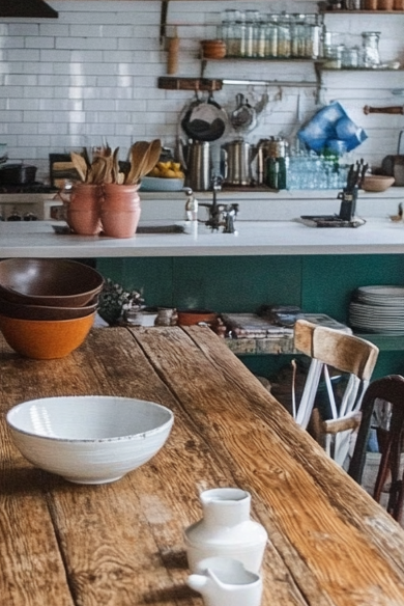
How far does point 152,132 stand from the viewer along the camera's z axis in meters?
8.74

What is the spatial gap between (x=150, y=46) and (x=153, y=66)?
13 cm

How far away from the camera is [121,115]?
28.4 ft

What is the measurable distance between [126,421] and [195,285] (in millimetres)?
2869

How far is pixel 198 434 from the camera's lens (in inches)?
127

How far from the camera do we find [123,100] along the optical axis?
8671 mm

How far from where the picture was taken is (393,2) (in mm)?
8717

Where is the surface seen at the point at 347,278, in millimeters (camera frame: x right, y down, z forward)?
(648, -108, 6033)

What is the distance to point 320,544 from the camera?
2534 mm

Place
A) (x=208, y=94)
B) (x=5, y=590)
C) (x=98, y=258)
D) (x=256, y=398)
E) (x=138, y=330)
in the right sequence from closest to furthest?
1. (x=5, y=590)
2. (x=256, y=398)
3. (x=138, y=330)
4. (x=98, y=258)
5. (x=208, y=94)

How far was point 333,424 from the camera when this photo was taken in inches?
149

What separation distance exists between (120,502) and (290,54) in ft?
20.6

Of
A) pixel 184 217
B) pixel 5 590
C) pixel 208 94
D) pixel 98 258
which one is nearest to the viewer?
pixel 5 590

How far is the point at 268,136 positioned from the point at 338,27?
2.77 ft

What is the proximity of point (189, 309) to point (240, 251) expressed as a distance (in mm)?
426

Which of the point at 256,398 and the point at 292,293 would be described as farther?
the point at 292,293

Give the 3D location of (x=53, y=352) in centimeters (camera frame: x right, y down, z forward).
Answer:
(-43, 14, 387)

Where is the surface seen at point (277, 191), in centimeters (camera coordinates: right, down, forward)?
(46, -69, 832)

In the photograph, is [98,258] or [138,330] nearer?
[138,330]

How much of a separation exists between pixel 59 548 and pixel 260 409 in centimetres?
113

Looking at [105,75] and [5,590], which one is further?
[105,75]

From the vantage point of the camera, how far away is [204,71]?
345 inches

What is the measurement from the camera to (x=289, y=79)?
8.84m
